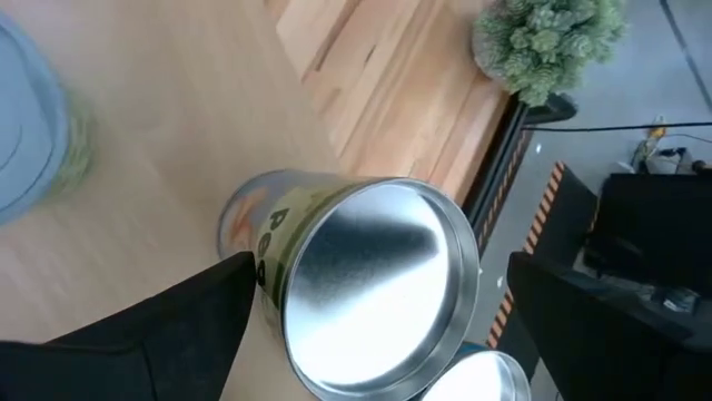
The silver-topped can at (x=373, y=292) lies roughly 14 millimetres from the fingertips.
